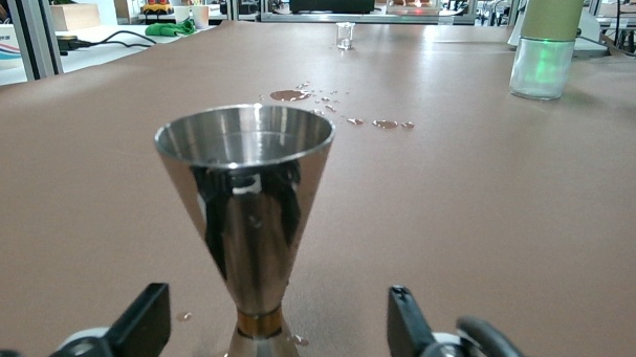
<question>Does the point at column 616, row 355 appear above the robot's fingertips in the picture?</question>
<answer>no</answer>
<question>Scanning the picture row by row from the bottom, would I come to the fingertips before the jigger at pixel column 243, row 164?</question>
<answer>yes</answer>
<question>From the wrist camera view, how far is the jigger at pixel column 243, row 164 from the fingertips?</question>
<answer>0.10 m</answer>
